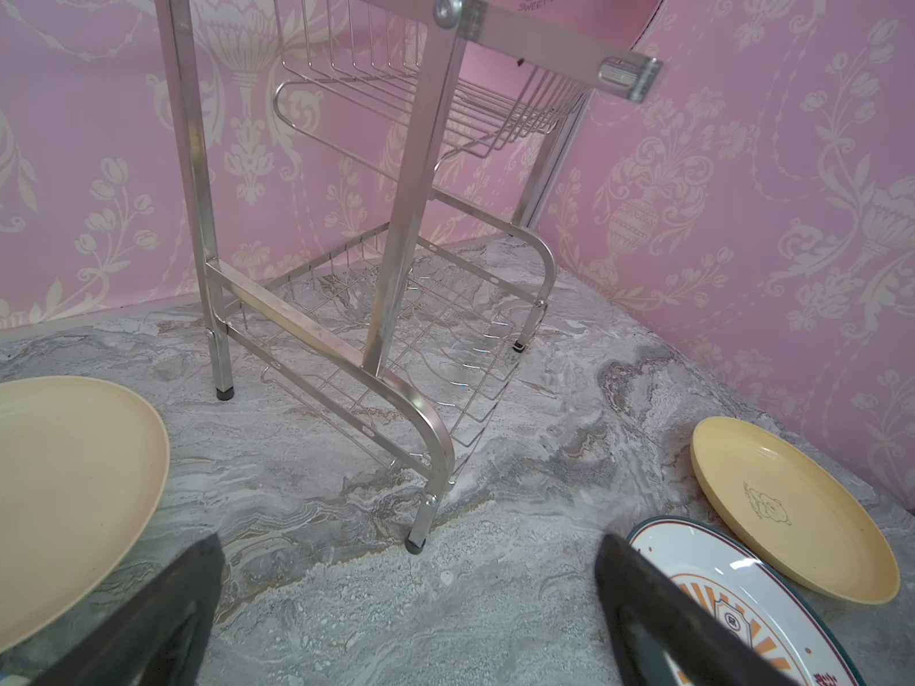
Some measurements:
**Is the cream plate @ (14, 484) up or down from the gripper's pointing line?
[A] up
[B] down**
[B]

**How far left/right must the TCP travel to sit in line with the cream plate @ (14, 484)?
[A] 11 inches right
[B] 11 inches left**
[B]

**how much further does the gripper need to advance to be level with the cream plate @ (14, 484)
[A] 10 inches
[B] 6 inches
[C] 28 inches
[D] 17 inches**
[B]

